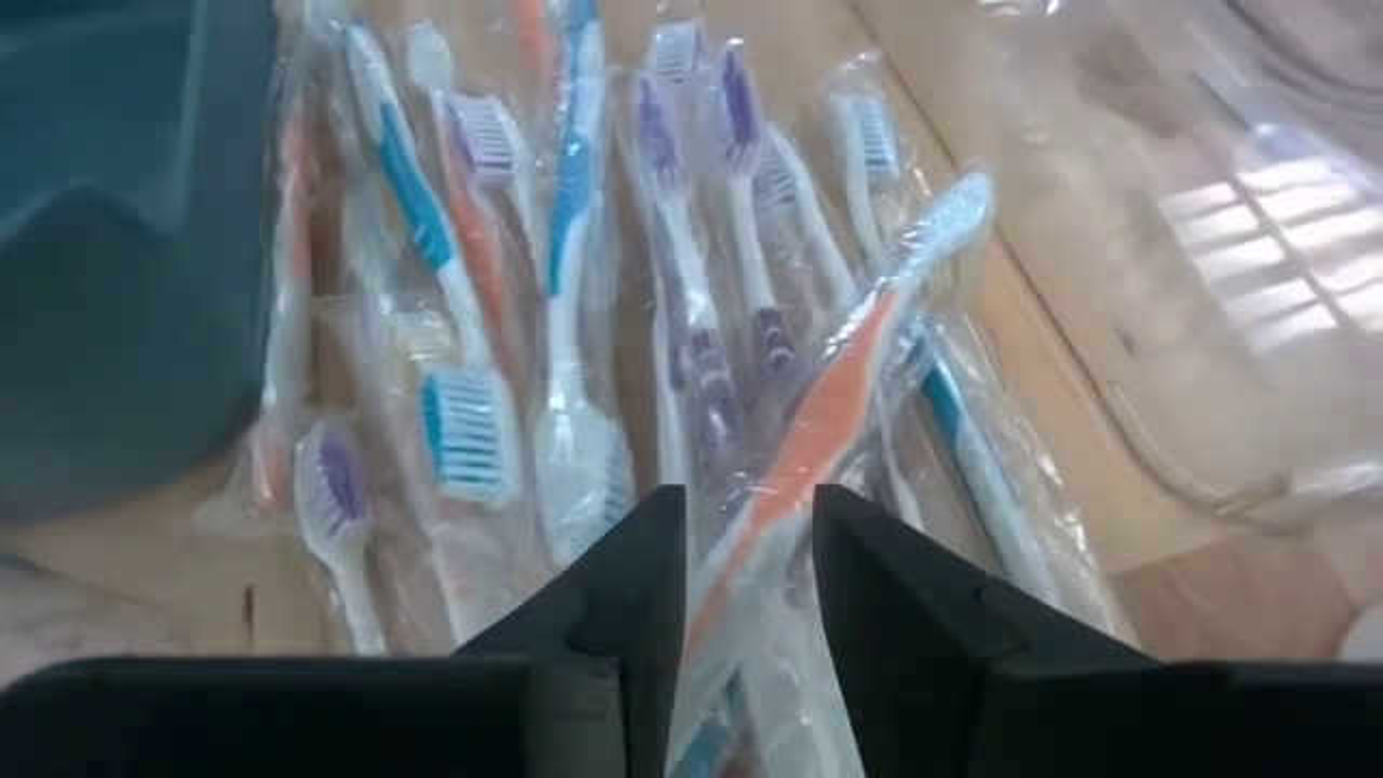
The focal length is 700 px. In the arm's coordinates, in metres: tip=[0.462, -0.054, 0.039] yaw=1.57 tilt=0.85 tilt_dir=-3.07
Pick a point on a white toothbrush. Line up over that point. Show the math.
White toothbrush: at (333, 517)
Spot straight below the gripper: (761, 543)
Gap right in the image: about -0.096 m
Gap up in the image: about 0.015 m
Image right, in the arm's axes = (cos(yaw), sin(yaw)) = (cos(1.57), sin(1.57)) = (0.001, 1.000)
Image up, in the arm's axes = (-sin(yaw), cos(yaw)) = (-1.000, 0.001)
Move = gap right * image right + gap up * image up = -0.096 * (0.001, 1.000) + 0.015 * (-1.000, 0.001) = (-0.015, -0.096) m
Goal = tip + move = (0.462, -0.054) + (-0.015, -0.096) = (0.447, -0.150) m
Length of the move = sqrt((-0.015)^2 + (-0.096)^2) = 0.097 m
Lined up before the move (within 0.02 m)? 0.097 >= 0.02, so no
